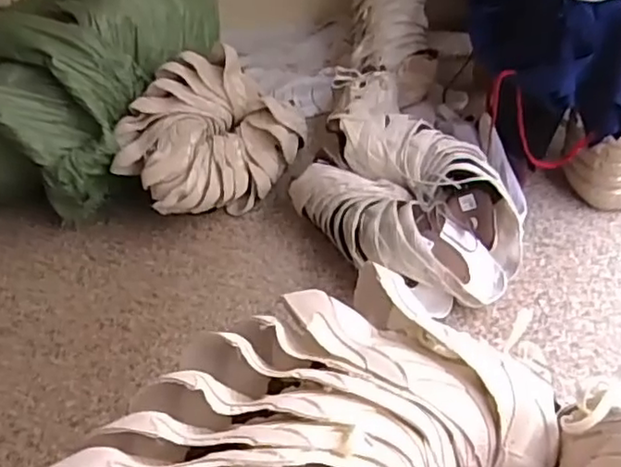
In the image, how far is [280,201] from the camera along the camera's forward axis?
1.360 meters

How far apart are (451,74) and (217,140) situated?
75.2 centimetres

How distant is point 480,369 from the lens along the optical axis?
477 mm

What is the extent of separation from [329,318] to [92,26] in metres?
0.989

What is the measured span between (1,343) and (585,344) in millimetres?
976

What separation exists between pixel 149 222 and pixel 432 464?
1.031m

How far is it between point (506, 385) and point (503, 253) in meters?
0.685

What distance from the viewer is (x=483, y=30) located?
1199 mm

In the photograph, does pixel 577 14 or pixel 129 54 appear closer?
pixel 577 14

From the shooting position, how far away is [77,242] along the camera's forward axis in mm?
1319

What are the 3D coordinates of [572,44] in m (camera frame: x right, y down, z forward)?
(0.433, -0.312, 1.059)

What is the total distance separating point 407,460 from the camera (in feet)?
1.342

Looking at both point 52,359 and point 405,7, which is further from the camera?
point 405,7

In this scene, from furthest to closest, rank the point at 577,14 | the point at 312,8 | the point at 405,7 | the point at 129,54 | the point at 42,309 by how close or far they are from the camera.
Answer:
the point at 312,8, the point at 405,7, the point at 129,54, the point at 42,309, the point at 577,14

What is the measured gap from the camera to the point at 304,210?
1.226 metres

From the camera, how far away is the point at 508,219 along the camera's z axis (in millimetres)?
1118

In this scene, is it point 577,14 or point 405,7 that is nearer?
point 577,14

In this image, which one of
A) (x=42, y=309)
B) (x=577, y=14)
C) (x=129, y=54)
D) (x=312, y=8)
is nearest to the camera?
(x=577, y=14)

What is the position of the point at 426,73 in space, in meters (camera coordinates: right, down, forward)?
(0.290, -0.400, 1.604)

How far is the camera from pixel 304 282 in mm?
1173

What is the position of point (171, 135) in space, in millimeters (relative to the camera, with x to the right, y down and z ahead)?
(-275, -194, 1272)

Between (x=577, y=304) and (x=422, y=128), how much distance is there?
0.422 m

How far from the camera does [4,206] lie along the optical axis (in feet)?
4.611
